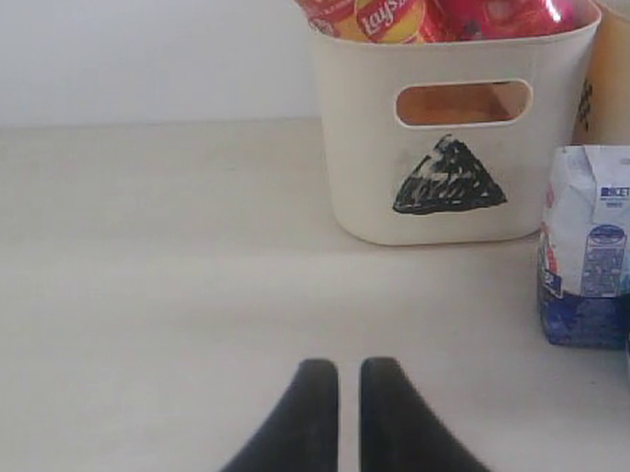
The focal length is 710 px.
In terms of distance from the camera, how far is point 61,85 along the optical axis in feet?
2.252

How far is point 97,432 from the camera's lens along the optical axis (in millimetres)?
363

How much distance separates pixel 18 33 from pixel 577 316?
21.50 inches

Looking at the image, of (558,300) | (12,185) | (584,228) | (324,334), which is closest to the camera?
(584,228)

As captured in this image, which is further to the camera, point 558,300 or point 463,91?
point 463,91

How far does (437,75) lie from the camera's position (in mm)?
400

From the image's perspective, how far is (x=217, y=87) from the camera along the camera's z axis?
67.8cm

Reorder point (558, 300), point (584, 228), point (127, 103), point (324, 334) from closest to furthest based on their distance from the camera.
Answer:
point (584, 228) < point (558, 300) < point (324, 334) < point (127, 103)

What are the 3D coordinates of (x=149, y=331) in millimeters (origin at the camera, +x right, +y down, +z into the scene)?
(-98, 57, 429)

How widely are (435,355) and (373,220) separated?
0.376 ft

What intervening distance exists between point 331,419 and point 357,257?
38.9 centimetres

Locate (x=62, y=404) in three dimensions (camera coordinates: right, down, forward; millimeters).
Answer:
(-132, 89, 382)

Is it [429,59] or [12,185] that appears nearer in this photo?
[429,59]

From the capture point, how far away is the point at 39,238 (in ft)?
1.735

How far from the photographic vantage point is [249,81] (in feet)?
2.211

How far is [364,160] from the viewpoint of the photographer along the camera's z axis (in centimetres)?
44.6

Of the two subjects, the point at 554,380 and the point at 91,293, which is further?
the point at 91,293

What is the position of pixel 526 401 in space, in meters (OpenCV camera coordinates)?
(0.108, 0.085, 0.357)

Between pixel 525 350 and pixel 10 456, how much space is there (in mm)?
270

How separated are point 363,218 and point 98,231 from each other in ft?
0.655

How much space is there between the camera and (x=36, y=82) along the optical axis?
68.7 cm

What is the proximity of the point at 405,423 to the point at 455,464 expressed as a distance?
0.038ft

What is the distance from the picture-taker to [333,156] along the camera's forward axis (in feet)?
1.540
